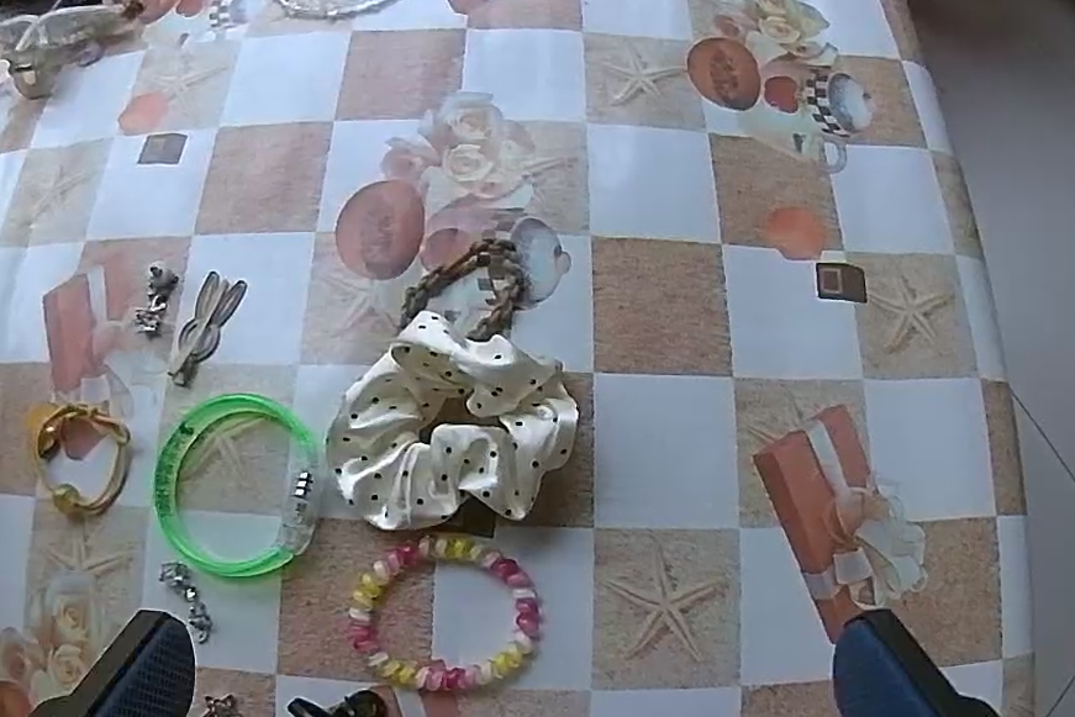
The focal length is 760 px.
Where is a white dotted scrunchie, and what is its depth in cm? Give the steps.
Location: (404, 483)
Opposite edges: (406, 527), (501, 337)
Size in pixels = sqrt((501 - 406)^2 + (527 - 337)^2) = 212 px
Actual size: about 8.2 cm
Distance = focal length * actual size / size in pixels = 760 * 8.2 / 212 = 29.4 cm
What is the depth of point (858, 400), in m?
0.321
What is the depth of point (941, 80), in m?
1.104
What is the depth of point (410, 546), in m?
0.297
